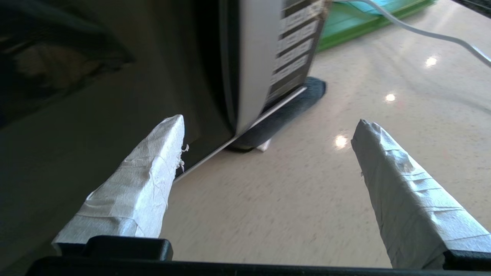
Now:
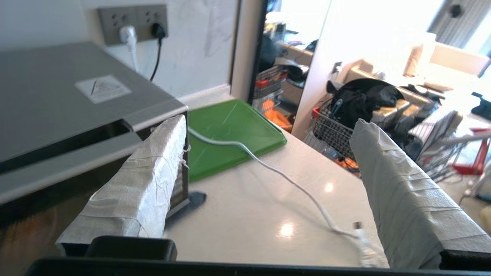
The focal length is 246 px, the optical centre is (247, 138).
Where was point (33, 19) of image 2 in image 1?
out of view
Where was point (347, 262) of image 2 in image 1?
out of view
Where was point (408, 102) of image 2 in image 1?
out of view
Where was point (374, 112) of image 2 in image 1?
out of view
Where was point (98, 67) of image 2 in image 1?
out of view
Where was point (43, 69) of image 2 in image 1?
out of view
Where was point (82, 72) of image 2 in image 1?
out of view
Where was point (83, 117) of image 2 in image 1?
out of view
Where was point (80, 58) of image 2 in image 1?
out of view
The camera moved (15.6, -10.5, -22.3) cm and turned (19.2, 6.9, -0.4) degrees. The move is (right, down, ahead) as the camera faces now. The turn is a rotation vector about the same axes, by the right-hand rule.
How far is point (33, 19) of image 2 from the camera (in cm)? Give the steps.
Match in image 1: out of view, so can't triangulate
Estimated depth ≈ 47.1 cm
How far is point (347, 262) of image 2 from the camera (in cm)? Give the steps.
Match in image 1: out of view, so can't triangulate
Estimated depth ≈ 52.3 cm
